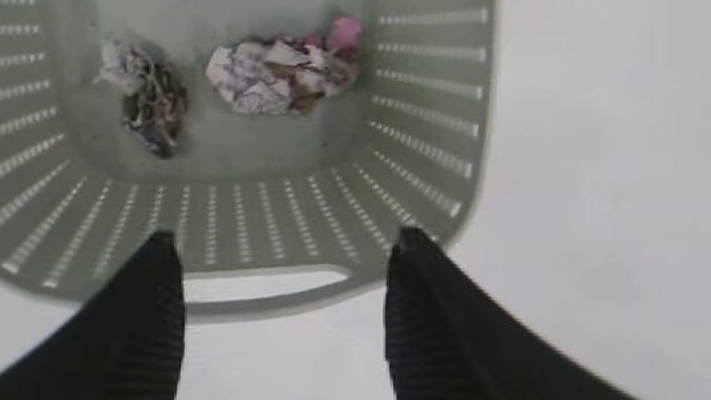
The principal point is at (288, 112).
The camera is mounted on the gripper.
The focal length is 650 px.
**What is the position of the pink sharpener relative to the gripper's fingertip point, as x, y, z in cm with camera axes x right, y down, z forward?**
[2.3, -5.6, 13.2]

